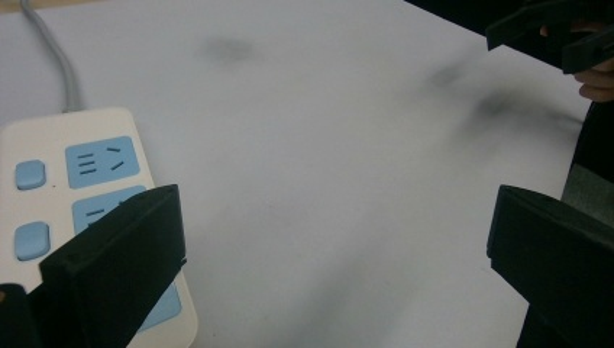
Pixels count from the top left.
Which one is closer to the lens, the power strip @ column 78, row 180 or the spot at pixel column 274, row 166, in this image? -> power strip @ column 78, row 180
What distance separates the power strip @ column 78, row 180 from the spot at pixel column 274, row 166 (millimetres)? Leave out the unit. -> 124
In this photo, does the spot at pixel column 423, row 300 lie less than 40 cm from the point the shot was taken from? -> yes
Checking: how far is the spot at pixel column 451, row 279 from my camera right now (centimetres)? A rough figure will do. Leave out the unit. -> 21
